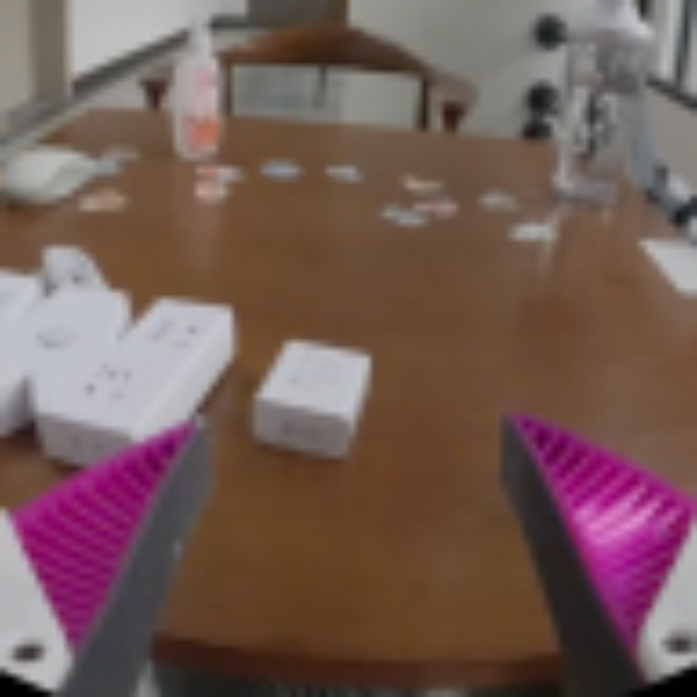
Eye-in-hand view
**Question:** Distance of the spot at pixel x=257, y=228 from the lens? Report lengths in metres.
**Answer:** The camera is 0.504 m from the spot at pixel x=257, y=228.

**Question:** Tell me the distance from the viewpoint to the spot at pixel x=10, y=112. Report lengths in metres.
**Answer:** Depth: 3.278 m.

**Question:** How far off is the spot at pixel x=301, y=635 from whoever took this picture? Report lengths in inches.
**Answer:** Close to 8.7 in.

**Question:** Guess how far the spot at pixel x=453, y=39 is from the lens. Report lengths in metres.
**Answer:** Around 1.534 m.

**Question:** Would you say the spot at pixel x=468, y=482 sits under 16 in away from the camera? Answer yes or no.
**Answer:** Yes.

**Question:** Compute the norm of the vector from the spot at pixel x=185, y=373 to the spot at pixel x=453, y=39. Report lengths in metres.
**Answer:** ~1.531 m

